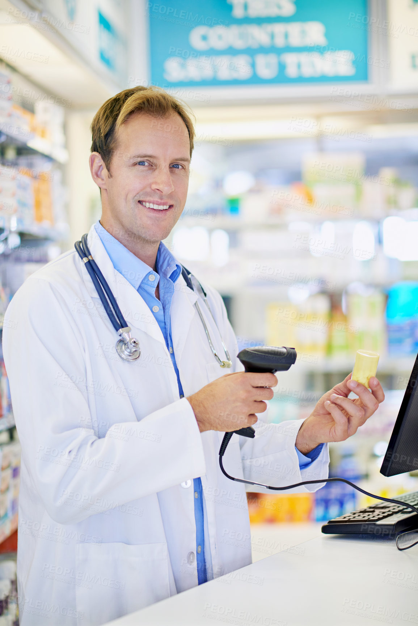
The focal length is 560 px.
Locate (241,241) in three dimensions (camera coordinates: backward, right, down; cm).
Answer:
(-367, 22, -47)

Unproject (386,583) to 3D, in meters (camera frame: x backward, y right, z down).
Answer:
(-1.05, 0.33, 0.51)

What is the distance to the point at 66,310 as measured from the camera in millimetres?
1279

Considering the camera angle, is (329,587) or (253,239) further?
(253,239)

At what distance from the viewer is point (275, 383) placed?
1162 mm

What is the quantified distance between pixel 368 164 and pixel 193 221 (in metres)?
1.55

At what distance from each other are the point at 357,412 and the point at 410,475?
8.07ft

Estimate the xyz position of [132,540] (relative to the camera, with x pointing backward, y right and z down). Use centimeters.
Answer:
(-126, -17, 52)

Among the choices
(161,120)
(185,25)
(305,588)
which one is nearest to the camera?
(305,588)

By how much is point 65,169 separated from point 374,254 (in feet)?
6.34

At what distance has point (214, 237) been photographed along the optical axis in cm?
375

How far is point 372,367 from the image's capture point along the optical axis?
129cm

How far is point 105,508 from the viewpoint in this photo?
1155 millimetres

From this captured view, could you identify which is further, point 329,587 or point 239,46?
point 239,46

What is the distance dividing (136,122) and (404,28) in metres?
2.34

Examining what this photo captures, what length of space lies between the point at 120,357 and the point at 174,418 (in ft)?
0.76

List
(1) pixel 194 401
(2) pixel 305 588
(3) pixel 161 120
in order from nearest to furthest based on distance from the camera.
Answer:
(2) pixel 305 588 < (1) pixel 194 401 < (3) pixel 161 120

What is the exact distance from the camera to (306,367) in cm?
345

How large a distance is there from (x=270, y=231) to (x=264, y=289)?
0.39m

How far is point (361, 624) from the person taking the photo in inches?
35.5

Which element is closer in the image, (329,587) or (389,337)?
(329,587)

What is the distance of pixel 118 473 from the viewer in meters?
1.14

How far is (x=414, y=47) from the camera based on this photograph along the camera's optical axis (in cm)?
313
